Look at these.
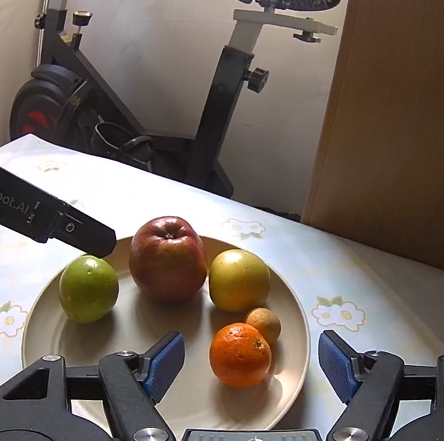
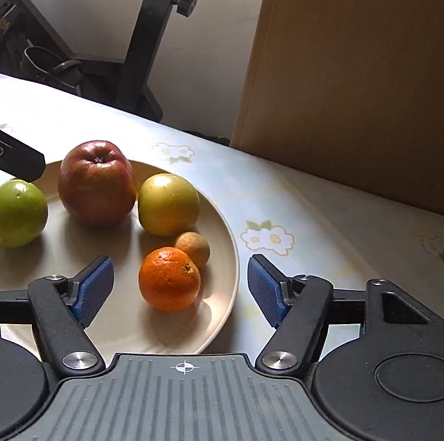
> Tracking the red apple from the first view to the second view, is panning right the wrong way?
Yes
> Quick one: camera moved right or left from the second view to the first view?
Left
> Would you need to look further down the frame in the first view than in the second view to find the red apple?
Yes
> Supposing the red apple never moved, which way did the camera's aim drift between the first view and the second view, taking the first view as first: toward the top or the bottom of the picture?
The bottom
